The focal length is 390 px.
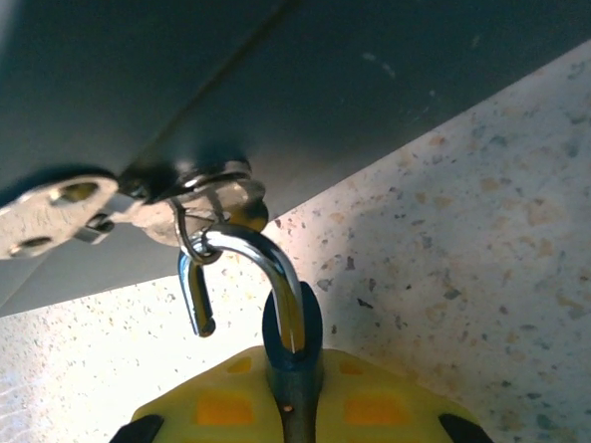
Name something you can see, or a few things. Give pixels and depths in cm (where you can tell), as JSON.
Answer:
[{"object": "hasp", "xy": [44, 219]}, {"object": "padlock", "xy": [291, 329], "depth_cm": 6.9}]

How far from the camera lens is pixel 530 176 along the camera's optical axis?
0.069 meters

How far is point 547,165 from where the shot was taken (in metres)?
0.067

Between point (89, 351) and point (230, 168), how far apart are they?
0.183m

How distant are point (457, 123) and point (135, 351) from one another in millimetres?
155

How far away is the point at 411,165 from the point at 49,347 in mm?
249

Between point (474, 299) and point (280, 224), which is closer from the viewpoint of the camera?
point (474, 299)

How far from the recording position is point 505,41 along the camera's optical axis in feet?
0.181

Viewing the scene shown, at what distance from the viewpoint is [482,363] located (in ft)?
0.253

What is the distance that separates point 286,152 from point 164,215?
0.075ft

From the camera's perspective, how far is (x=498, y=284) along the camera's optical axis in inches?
2.91

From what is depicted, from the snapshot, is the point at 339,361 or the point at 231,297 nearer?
the point at 339,361

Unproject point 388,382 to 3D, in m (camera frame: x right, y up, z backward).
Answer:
(0.018, -0.031, -0.074)

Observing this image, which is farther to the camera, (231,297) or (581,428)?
(231,297)

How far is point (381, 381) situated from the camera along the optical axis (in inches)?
2.94

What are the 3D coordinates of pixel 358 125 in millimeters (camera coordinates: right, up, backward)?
(11, 16, -67)

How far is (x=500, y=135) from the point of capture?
0.235ft

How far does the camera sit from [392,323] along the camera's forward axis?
89mm
